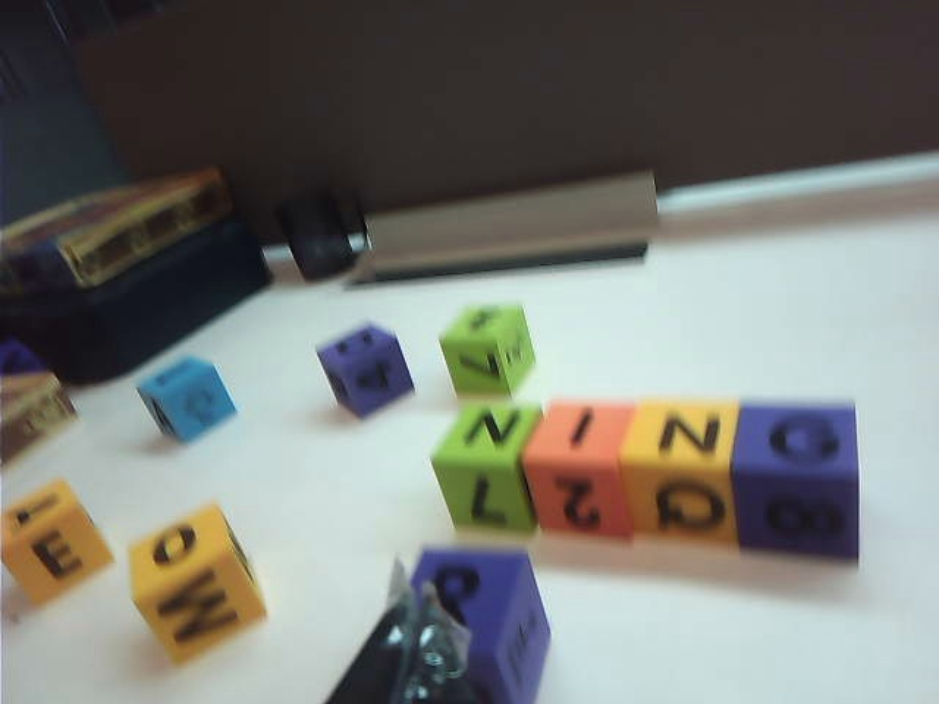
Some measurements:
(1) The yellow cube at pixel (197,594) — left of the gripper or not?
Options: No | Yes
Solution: Yes
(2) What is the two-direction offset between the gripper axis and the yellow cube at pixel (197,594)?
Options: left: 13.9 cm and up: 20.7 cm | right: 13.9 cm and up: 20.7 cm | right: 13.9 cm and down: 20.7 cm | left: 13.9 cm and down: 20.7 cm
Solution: left: 13.9 cm and down: 20.7 cm
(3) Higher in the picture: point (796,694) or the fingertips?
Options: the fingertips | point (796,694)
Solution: the fingertips
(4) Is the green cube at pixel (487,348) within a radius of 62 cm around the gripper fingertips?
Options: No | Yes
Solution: Yes
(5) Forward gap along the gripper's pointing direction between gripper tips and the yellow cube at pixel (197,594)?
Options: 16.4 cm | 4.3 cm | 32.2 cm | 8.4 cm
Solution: 16.4 cm
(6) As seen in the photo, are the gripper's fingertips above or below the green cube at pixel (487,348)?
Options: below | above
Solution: below
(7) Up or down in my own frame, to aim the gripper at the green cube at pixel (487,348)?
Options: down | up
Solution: down
